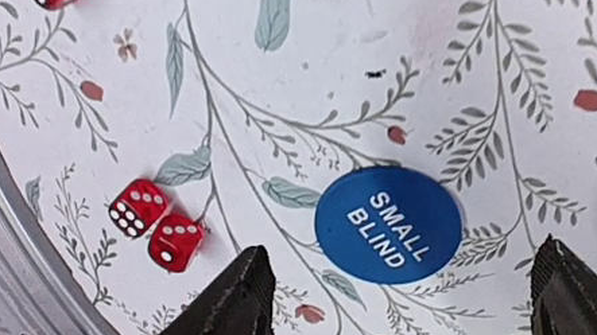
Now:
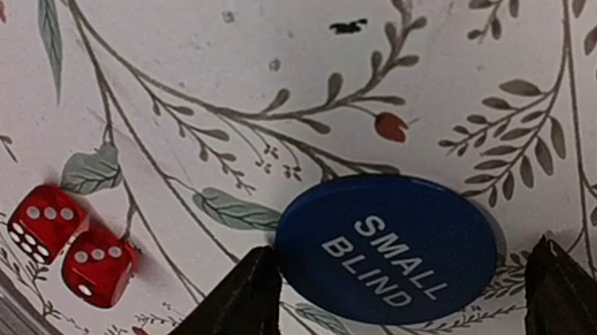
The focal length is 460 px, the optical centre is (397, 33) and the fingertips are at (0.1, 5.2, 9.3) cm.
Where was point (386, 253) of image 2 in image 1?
[389, 221]
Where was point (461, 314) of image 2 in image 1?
[440, 278]
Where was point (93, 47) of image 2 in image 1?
[208, 80]
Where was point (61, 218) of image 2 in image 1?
[154, 202]
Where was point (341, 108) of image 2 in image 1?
[368, 122]
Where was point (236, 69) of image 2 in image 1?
[306, 97]
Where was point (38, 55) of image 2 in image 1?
[160, 83]
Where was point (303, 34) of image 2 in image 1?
[349, 77]
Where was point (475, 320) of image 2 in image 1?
[450, 286]
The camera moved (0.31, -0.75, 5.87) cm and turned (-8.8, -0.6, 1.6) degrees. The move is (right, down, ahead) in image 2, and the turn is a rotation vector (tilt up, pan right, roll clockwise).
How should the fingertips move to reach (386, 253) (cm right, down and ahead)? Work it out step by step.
Match in image 1: (389, 221)
Lens distortion: significant, but it mostly cancels in the depth
With the camera's turn undone = (389, 221) rotated by (8.8, 0.6, -1.6) degrees = (398, 143)
Parallax in y = 143 − 253 = -110 px
Pixels from centre = 143 − 33 = 110 px
Depth = (focal length × move down − pixels from centre × move ahead) / parallax = (460 × (-0.75) − 110 × 5.87) / (-110) = (-345 − 645.7) / (-110) = -990.7 / (-110) = 9.0 cm
Right of the camera ≈ -0.2 cm
Down from the camera ≈ 4.7 cm
Offset = (right, down, depth) − fingertips = (-0.2, 4.7, 9.0) − (0.1, 5.2, 9.3) = (-0.3, -0.5, -0.3) cm
Is that point where the fingertips would close? yes
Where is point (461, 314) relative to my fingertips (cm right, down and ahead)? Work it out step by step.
Match in image 1: (440, 278)
Lens distortion: significant, but it mostly cancels in the depth
With the camera's turn undone = (440, 278) rotated by (8.8, 0.6, -1.6) degrees = (447, 193)
Parallax in y = 193 − 314 = -121 px
Pixels from centre = 193 − 33 = 160 px
Depth = (focal length × move down − pixels from centre × move ahead) / parallax = (460 × (-0.75) − 160 × 5.87) / (-121) = (-345 − 939.2) / (-121) = -1284.2 / (-121) = 10.6 cm
Right of the camera ≈ 1.7 cm
Down from the camera ≈ 7.5 cm
Offset = (right, down, depth) − fingertips = (1.7, 7.5, 10.6) − (0.1, 5.2, 9.3) = (1.6, 2.3, 1.3) cm
Is that point where the fingertips would close? no
